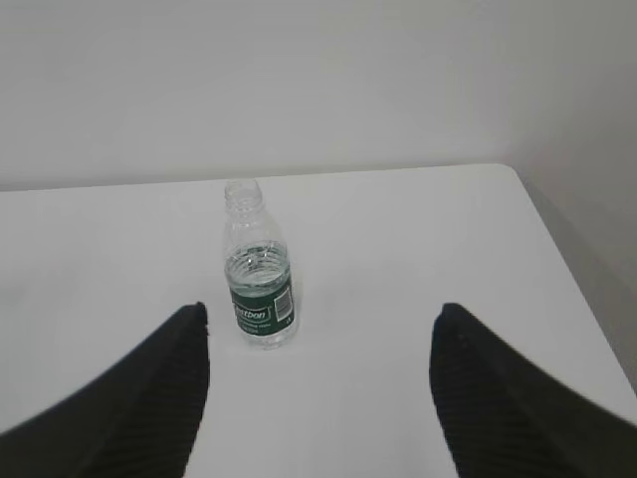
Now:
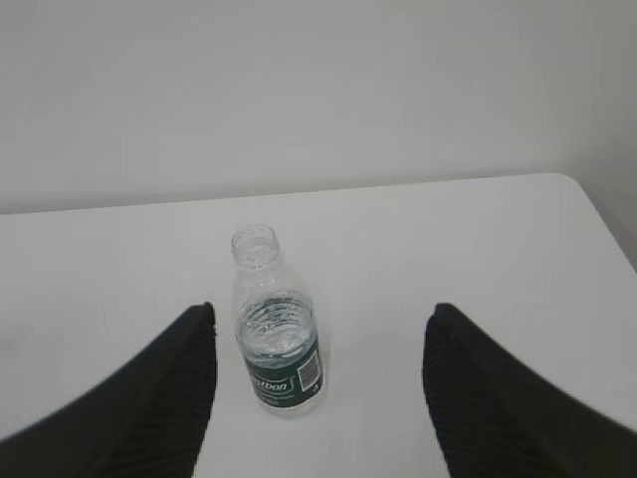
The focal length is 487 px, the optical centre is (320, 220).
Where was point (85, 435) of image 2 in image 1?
on the gripper
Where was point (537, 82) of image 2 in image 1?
[483, 84]
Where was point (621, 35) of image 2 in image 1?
[551, 46]
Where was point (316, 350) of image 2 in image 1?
[289, 286]
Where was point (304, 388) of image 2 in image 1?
[278, 318]
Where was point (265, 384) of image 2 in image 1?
[246, 313]
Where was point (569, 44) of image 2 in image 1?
[508, 52]
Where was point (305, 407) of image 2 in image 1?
[279, 337]
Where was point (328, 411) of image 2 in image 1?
[298, 343]
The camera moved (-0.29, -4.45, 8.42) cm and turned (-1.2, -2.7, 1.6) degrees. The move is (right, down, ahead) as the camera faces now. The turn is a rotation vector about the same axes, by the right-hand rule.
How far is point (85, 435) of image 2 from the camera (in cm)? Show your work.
In image 1: it moves with the camera, so can't triangulate
Depth by eye ≈ 6.8 cm
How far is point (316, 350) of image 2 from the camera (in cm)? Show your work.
In image 1: (289, 286)
Lens distortion: small
Corrected for the turn = (289, 286) rotated by (1.2, 2.7, -1.6) degrees = (314, 276)
Parallax in y = 276 − 350 = -74 px
Pixels from centre = 276 − 220 = 56 px
Depth = (focal length × move down − pixels from centre × move ahead) / parallax = (487 × (-4.45) − 56 × 8.42) / (-74) = (-2167.15 − 471.52) / (-74) = -2638.67 / (-74) = 35.7 cm
